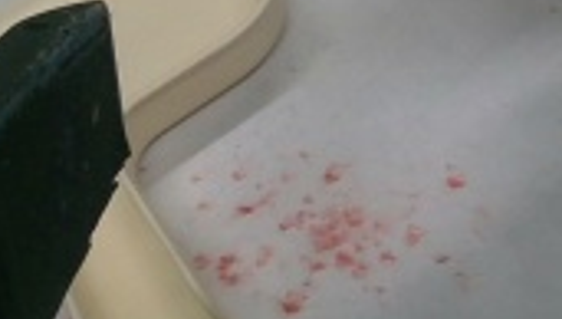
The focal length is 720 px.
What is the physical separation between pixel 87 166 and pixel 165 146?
0.376 ft

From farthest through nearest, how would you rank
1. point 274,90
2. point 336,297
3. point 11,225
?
1. point 274,90
2. point 336,297
3. point 11,225

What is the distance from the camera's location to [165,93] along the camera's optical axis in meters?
0.20

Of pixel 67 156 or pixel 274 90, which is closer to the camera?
pixel 67 156

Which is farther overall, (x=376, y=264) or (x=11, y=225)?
(x=376, y=264)

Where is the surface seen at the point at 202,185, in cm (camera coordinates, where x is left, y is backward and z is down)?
(2.1, -20.1, 0.7)

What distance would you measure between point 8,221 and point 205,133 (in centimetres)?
13.3

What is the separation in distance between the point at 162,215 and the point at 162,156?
2.0 cm

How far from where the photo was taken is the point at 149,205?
0.20 m

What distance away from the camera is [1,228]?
78 mm

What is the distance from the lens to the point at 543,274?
0.531 ft

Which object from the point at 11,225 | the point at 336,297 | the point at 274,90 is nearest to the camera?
the point at 11,225

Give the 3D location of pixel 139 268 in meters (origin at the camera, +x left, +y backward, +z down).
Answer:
(0.036, -0.190, 0.027)

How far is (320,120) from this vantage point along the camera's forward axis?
204 mm

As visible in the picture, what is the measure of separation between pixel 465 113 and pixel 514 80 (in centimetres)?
1.7

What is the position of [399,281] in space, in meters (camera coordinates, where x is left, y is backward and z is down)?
(-0.028, -0.171, 0.028)

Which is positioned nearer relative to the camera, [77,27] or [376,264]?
[77,27]

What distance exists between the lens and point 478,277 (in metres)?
0.17

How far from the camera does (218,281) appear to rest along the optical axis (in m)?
0.18

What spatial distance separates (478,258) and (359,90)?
62mm

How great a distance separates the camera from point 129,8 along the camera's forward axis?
0.822 feet

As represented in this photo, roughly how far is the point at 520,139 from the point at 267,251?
0.235 feet

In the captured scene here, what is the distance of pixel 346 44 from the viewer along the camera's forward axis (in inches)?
8.54
